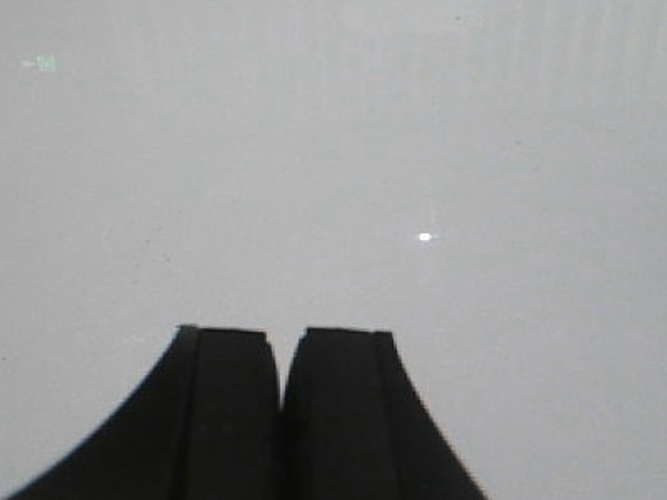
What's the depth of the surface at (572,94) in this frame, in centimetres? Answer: Roughly 52.8 centimetres
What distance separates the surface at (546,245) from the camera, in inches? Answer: Roughly 15.7 inches
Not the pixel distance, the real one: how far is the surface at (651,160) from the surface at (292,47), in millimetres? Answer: Roughly 281 millimetres
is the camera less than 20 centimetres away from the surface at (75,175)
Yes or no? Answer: No
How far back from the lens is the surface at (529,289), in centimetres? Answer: Roughly 37.3 centimetres
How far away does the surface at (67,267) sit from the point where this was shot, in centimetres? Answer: Roughly 40.1 centimetres
